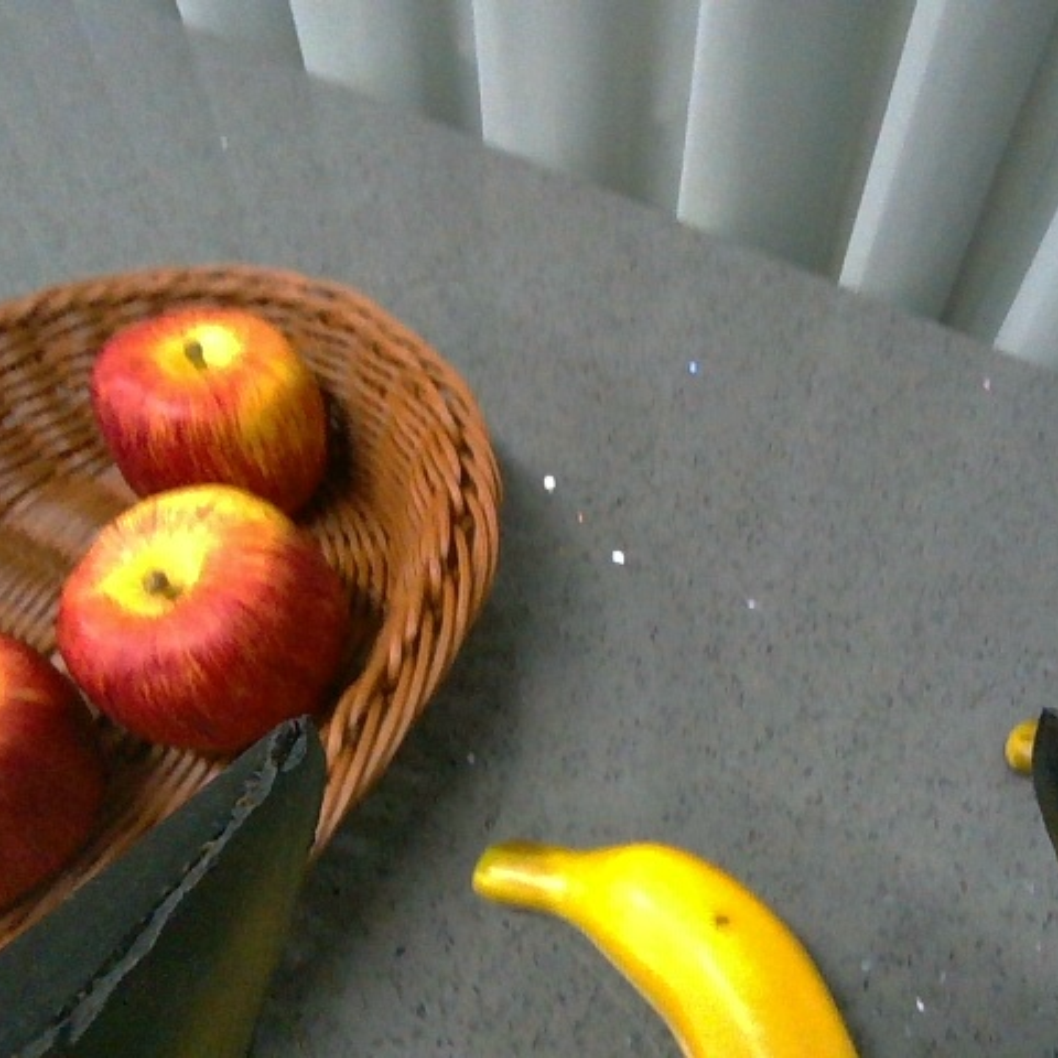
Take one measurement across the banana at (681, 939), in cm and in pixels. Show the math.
Real size: about 3.5 cm
Opposite edges: (640, 992), (730, 878)
Apparent size = sqrt((730 - 640)^2 + (992 - 878)^2) = 145 px
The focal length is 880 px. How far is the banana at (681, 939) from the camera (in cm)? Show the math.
Distance from the camera = focal length * real size / apparent size = 880 * 3.5 / 145 = 21.2 cm
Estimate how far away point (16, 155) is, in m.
0.526
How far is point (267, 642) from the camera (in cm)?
22.5
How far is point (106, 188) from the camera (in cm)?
50.0
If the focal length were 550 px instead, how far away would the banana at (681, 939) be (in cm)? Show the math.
Distance from the camera = focal length * real size / apparent size = 550 * 3.5 / 145 = 13.3 cm
